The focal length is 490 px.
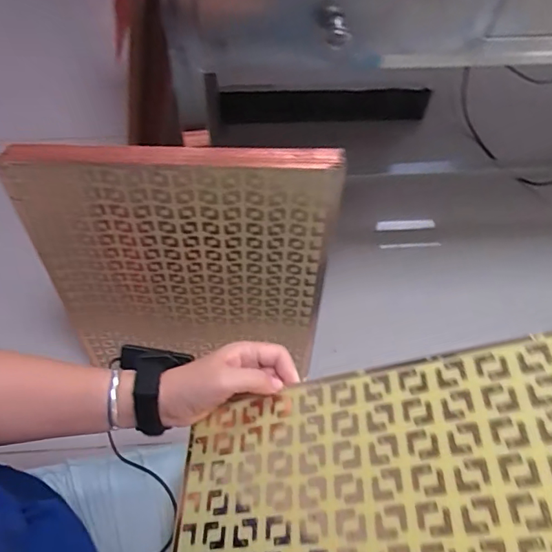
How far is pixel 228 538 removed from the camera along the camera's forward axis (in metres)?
0.364

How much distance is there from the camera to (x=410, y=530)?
31.2 cm

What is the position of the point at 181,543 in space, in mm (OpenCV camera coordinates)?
(-78, 220, 378)

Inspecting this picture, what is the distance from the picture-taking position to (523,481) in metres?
0.301

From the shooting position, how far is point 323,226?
24.97 inches

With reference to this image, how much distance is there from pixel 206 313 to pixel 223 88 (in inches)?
24.94

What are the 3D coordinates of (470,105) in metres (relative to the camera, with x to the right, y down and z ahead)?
(0.504, -0.437, 1.321)

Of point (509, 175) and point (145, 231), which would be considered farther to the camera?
point (509, 175)

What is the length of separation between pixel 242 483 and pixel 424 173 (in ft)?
2.806

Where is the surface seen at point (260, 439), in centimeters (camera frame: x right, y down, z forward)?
(-1.4, 14.1, 40.6)

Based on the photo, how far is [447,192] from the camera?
109.6 centimetres

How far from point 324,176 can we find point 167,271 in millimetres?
265

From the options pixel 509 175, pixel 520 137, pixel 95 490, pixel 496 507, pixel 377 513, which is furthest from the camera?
pixel 520 137

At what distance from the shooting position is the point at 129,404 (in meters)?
0.409

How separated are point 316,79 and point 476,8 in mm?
734

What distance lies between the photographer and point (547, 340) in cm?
34.8

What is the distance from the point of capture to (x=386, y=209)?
112.5 cm

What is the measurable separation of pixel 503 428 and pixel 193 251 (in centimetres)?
45.6

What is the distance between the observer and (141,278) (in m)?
0.710

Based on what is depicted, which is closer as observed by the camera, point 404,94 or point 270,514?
point 270,514

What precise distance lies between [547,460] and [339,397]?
0.152 m

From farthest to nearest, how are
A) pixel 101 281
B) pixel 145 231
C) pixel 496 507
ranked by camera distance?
pixel 101 281, pixel 145 231, pixel 496 507

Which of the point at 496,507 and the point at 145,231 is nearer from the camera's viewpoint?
the point at 496,507
